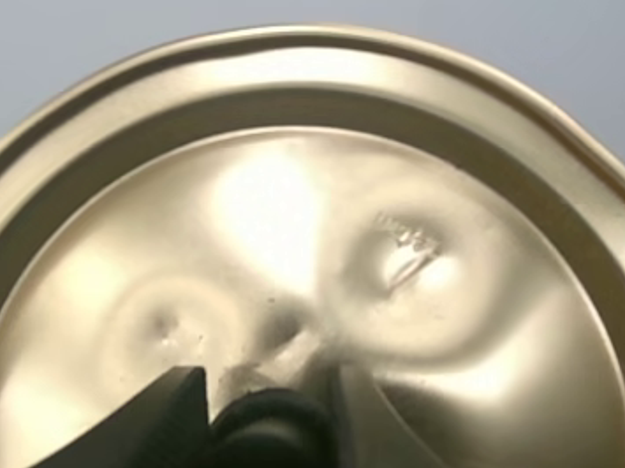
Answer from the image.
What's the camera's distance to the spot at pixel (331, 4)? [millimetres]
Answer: 375
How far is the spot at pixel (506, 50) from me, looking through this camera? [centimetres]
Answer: 37.5
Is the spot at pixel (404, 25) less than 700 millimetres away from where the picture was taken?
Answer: yes
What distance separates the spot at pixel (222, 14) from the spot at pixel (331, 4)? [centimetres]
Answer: 6.0
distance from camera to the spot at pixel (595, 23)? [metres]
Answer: 0.370
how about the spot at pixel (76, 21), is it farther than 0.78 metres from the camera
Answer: no
